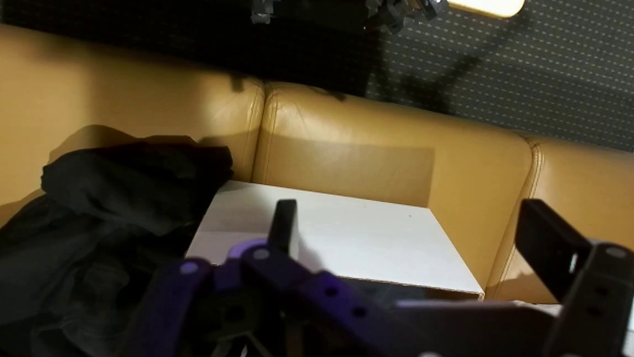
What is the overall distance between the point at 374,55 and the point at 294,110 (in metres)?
0.507

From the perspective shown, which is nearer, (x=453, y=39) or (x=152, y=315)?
(x=152, y=315)

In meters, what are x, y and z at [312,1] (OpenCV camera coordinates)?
(-0.011, -0.471, 1.079)

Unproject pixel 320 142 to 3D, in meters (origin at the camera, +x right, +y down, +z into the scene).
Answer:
(0.008, -0.070, 0.783)

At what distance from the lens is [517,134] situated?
3.072 ft

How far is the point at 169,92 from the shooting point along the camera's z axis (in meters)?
0.687

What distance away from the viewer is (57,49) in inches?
25.50

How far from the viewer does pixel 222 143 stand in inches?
29.04

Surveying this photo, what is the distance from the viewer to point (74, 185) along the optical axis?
0.589 m

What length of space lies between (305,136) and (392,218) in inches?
8.84

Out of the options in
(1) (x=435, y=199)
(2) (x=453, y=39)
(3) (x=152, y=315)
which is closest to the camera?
(3) (x=152, y=315)

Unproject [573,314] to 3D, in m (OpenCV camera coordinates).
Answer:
(0.053, 0.028, 0.082)

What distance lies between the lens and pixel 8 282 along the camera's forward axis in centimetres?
58.1

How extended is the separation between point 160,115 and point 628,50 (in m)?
1.507

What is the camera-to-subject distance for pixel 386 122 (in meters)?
0.810

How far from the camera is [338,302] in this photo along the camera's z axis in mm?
88

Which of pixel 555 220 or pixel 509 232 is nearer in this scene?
pixel 555 220

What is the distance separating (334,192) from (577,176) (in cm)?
59.1

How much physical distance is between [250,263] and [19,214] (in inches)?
26.58

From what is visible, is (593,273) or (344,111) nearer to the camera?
(593,273)

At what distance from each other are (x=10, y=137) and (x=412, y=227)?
65.6cm

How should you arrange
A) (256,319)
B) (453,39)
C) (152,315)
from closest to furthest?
(152,315) → (256,319) → (453,39)

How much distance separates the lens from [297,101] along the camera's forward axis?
2.530ft
